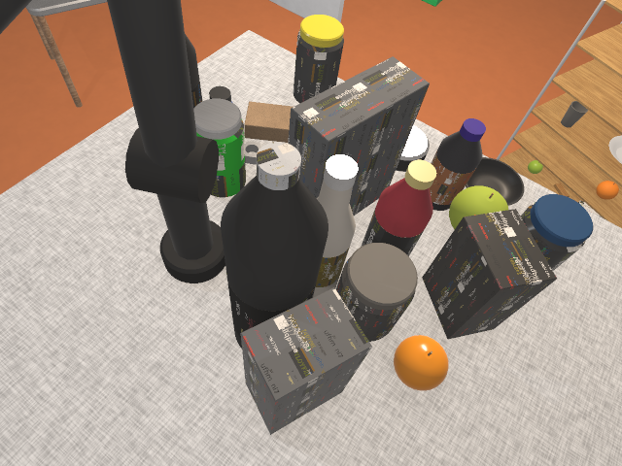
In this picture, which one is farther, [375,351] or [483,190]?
[483,190]

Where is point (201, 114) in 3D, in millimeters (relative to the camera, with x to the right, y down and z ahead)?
(-138, -150, 554)

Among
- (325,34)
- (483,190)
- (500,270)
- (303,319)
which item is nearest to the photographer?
(303,319)

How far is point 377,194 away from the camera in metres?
0.66

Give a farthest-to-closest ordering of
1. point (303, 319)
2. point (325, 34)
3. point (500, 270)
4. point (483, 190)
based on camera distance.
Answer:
point (325, 34), point (483, 190), point (500, 270), point (303, 319)

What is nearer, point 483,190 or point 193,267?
point 193,267

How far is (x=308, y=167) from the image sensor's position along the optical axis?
1.654 feet

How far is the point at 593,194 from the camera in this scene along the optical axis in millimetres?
1787

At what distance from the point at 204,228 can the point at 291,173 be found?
0.26 metres

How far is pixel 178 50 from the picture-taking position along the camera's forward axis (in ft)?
1.09

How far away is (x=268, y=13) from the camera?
2535 mm

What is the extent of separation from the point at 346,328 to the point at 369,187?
285mm

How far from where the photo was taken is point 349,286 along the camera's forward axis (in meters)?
0.48

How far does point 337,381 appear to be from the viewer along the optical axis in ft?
1.41

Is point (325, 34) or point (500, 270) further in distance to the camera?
point (325, 34)

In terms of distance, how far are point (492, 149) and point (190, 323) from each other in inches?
75.99

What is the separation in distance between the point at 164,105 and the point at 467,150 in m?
0.40

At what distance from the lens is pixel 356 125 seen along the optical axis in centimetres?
46.3

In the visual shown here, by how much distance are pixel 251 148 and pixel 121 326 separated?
329 millimetres

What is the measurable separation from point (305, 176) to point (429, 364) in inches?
10.09

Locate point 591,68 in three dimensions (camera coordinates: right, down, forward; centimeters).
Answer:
(110.9, -65.2, 173.6)

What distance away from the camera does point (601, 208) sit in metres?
1.75

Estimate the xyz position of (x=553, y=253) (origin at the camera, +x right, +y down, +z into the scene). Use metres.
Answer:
(0.288, 0.025, 0.522)
